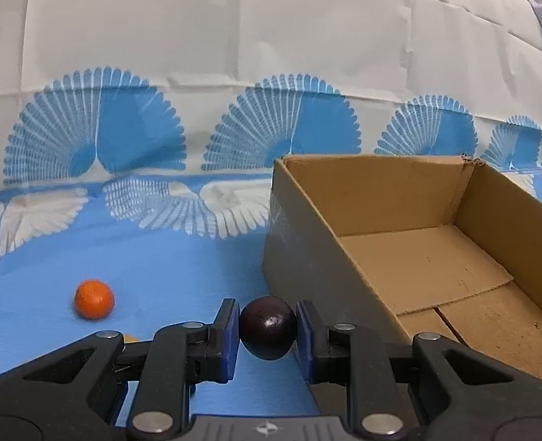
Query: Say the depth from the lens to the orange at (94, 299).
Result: 0.333 m.
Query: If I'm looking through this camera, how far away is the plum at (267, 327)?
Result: 0.138 m.
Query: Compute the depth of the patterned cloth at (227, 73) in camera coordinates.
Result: 0.539 m.
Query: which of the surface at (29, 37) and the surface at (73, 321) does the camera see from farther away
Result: The surface at (29, 37).
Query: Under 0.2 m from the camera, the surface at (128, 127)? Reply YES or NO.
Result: NO.
